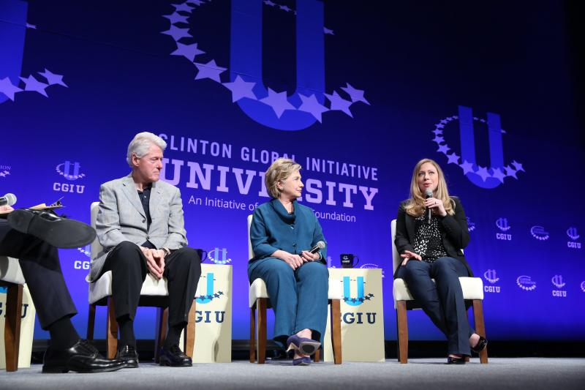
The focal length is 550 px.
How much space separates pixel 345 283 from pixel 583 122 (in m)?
3.63

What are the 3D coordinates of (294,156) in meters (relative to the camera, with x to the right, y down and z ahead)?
(0.01, -0.28, 4.10)

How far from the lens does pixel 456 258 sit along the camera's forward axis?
2975 mm

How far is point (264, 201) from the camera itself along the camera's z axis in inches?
153

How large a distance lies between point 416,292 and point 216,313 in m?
1.13

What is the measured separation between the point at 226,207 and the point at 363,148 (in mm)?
1276

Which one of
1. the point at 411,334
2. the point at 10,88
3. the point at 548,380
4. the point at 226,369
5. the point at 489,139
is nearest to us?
the point at 548,380

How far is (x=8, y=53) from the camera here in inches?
129

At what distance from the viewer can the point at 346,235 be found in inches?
163

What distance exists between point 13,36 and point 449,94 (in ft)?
11.4

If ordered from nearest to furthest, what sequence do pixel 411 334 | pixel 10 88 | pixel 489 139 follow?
pixel 10 88 < pixel 411 334 < pixel 489 139

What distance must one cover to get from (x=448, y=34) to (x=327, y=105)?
160 centimetres

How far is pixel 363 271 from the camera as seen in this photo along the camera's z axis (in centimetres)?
345

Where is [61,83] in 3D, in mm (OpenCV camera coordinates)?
(-1436, -692, 3430)

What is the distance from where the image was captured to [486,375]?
1.70 metres

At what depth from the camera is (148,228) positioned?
261 centimetres

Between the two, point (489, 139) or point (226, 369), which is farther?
point (489, 139)

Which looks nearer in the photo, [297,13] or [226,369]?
[226,369]

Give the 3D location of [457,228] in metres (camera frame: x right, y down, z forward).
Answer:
(0.90, 0.18, 3.00)

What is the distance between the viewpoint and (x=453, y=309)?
2.63m

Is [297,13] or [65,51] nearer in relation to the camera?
[65,51]

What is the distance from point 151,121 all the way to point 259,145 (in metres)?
0.78

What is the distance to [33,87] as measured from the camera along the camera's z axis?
333 centimetres
